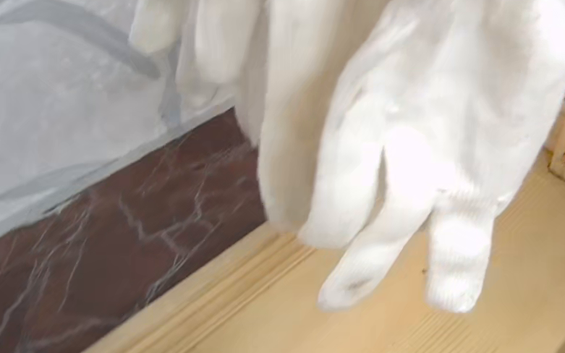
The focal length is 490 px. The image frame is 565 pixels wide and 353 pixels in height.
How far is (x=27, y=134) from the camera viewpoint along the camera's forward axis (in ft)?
1.539

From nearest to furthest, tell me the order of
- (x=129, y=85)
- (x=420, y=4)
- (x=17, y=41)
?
1. (x=420, y=4)
2. (x=17, y=41)
3. (x=129, y=85)

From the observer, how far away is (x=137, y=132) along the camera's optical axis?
52.6 centimetres

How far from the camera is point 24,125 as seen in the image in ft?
1.519

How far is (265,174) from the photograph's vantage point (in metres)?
0.196

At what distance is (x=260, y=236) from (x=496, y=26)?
0.249 meters

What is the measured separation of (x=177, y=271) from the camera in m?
0.411

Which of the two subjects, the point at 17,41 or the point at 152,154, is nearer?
the point at 17,41

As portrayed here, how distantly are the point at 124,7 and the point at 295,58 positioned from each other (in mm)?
325

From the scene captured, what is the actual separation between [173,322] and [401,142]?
228 mm

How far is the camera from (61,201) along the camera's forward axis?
1.560 feet

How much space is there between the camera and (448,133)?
0.513 feet

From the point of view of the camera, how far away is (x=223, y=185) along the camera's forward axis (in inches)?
18.05

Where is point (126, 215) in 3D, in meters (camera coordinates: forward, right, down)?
(0.454, -0.126, 0.030)

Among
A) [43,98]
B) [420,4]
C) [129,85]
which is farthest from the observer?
[129,85]

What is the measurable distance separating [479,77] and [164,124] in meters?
0.430

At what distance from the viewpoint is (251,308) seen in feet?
1.218

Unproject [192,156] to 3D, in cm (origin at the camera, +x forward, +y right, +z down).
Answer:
(48.8, -8.0, -1.9)

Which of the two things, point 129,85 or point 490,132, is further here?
point 129,85

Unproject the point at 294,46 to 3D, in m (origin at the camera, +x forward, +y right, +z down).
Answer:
(0.174, 0.006, -0.044)

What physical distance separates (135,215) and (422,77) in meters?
0.351

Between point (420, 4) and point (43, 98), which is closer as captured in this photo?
point (420, 4)

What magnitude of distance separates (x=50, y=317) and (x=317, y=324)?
7.76 inches
